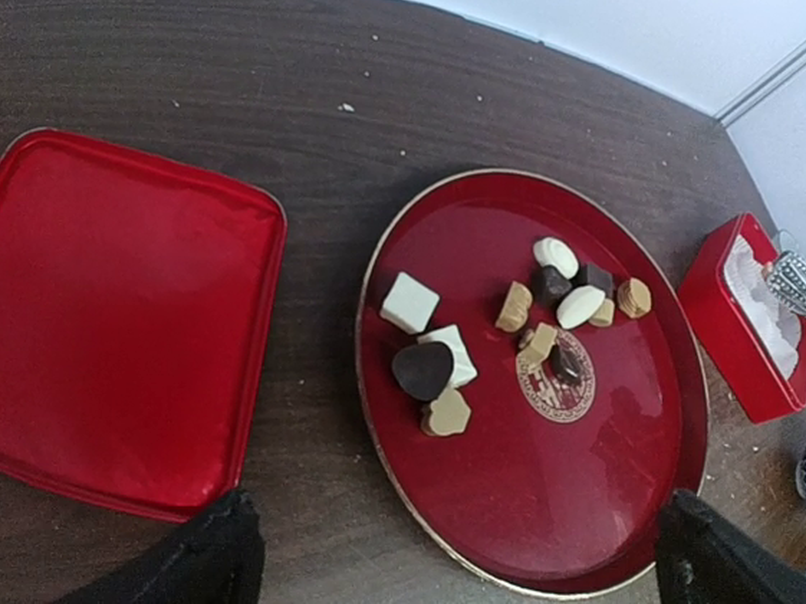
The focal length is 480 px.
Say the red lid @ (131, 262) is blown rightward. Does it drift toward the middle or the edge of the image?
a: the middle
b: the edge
a
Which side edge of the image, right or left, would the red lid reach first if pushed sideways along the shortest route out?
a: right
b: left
b
